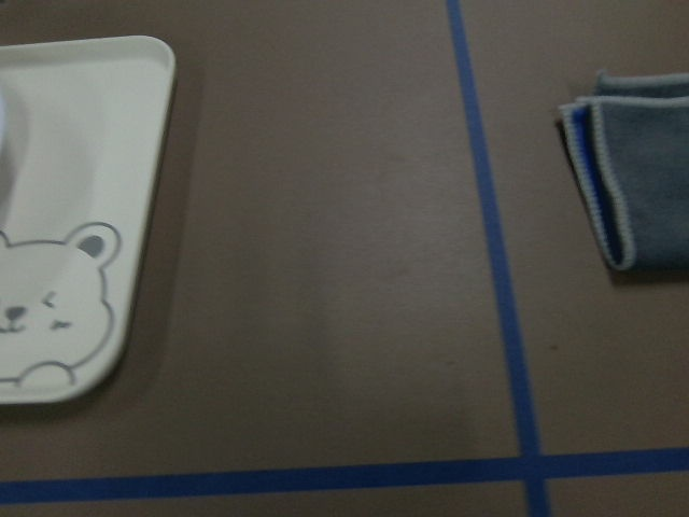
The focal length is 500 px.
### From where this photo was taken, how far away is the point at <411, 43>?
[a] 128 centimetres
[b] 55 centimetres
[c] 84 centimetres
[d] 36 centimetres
d

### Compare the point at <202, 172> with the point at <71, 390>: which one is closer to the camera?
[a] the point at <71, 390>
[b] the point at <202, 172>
a

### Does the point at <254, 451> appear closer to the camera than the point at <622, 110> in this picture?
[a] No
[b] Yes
b

